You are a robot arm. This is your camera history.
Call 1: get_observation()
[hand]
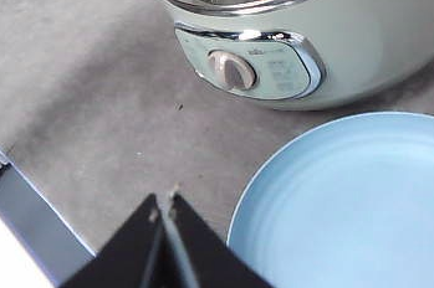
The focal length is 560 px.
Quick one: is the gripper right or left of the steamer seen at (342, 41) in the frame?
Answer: left
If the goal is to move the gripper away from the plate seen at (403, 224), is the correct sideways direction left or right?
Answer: left
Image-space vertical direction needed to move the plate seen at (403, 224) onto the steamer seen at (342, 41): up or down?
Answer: up
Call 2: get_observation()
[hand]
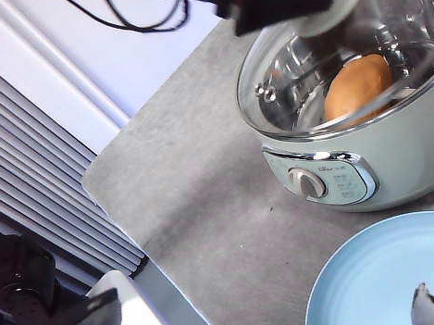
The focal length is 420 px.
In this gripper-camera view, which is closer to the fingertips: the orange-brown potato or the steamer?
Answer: the steamer
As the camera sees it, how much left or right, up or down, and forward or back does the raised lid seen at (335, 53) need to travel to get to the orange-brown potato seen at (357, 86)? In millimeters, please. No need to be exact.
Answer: right: 12 millimetres, down: 56 millimetres, back: 61 millimetres
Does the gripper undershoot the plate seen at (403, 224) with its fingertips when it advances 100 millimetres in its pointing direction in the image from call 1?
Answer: yes
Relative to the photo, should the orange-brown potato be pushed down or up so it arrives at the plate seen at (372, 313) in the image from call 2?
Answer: down
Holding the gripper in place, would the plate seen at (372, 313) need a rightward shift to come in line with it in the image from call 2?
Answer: no
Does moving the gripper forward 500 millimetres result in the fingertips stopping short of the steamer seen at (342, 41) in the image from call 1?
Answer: no
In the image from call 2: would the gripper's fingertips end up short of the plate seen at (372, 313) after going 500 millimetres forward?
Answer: no
